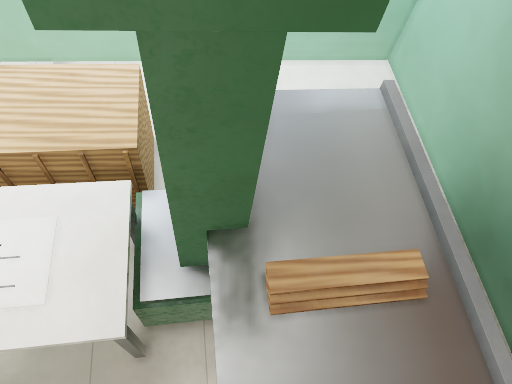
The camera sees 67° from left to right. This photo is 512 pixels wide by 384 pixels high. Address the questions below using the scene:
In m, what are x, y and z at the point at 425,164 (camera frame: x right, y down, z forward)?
(0.781, -0.127, 1.778)

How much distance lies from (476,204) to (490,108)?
0.614 meters

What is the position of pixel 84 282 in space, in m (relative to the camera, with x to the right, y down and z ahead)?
(-0.687, 0.363, 1.546)

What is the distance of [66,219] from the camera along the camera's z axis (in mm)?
1672

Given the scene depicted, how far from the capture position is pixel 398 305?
148.9 centimetres

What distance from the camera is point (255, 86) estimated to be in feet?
2.969

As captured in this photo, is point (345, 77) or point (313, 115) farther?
point (345, 77)

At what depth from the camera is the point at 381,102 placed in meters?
2.037

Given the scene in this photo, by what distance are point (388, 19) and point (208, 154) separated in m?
2.712

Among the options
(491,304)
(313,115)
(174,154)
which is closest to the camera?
(174,154)

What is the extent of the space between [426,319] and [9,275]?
5.357 ft

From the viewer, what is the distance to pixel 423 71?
9.865 feet

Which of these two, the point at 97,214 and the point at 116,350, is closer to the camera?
the point at 97,214

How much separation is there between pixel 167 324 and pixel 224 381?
97.8cm

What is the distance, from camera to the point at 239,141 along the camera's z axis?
3.543 ft

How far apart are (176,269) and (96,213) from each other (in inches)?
18.22

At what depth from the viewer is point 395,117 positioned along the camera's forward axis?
1943mm

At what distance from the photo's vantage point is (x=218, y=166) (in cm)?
117.4

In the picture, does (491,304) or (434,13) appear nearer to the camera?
(491,304)

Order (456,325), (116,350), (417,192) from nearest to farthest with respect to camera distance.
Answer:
(456,325) < (417,192) < (116,350)

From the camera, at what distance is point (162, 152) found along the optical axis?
1.079 meters

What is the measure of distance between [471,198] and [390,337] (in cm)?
155.4

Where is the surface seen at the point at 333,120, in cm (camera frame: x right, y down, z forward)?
(38.9, -35.9, 193.7)
